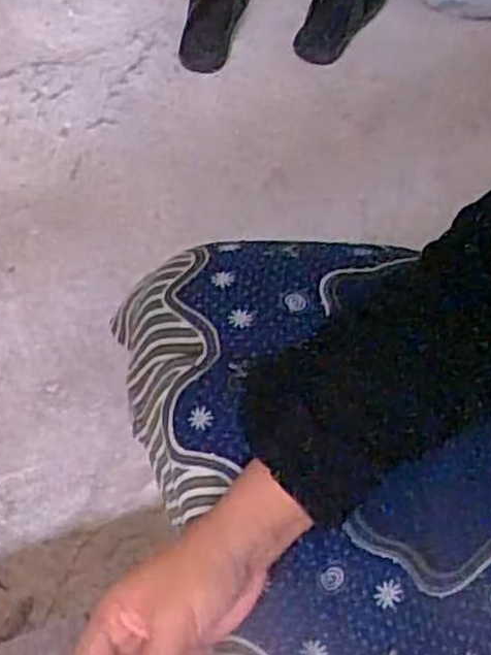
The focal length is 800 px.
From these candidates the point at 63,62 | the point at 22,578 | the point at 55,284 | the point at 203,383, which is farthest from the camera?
the point at 63,62

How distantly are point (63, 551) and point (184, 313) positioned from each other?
768 millimetres

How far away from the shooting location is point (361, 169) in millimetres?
1346

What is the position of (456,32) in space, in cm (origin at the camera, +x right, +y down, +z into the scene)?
(37.2, -52.3, 141.5)

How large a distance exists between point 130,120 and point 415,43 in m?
0.527

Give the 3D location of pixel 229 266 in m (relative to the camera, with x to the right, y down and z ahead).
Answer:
(-0.011, -0.041, 0.532)

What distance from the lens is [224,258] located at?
0.540 metres

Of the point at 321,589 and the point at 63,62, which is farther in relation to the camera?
the point at 63,62

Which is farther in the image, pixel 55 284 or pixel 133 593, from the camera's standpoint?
pixel 55 284

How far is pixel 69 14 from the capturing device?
161.3 centimetres

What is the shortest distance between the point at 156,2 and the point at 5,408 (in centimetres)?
85.0

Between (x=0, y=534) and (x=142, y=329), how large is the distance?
0.762 meters

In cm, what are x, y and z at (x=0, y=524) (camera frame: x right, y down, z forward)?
(-36.6, 29.3, 118.4)

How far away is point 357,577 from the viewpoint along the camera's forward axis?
464 millimetres

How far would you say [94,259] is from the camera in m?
1.361

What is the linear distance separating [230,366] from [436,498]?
0.473 ft

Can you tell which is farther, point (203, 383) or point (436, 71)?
point (436, 71)

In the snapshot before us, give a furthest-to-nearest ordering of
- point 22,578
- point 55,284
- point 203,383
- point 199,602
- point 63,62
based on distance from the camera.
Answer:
1. point 63,62
2. point 55,284
3. point 22,578
4. point 203,383
5. point 199,602

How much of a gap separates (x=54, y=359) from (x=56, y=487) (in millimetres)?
206

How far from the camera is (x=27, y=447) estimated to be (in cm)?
122.6

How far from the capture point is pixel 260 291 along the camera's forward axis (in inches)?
20.26

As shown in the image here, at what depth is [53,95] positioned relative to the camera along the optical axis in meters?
1.500

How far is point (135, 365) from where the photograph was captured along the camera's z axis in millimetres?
551
